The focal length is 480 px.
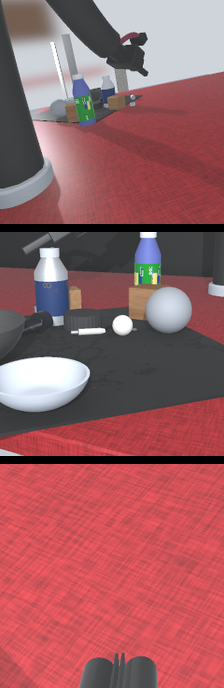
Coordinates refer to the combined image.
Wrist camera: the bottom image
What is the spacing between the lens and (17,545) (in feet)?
1.00

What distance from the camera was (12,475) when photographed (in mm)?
351

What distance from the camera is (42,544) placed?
0.30 metres

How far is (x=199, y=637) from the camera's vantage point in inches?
9.07

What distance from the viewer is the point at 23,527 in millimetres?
313

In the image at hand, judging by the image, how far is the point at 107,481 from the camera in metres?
0.32

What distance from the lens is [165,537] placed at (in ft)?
0.92

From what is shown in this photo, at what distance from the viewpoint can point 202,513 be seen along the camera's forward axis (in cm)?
28.4

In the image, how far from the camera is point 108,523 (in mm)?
297
